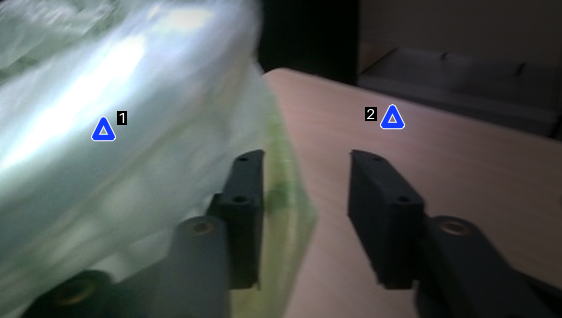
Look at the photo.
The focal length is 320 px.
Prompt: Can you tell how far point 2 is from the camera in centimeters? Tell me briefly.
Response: It's roughly 46.4cm from the lens.

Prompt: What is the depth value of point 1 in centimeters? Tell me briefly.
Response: Somewhere near 7.7cm.

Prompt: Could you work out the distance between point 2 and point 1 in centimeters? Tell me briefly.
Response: About 44.3cm.

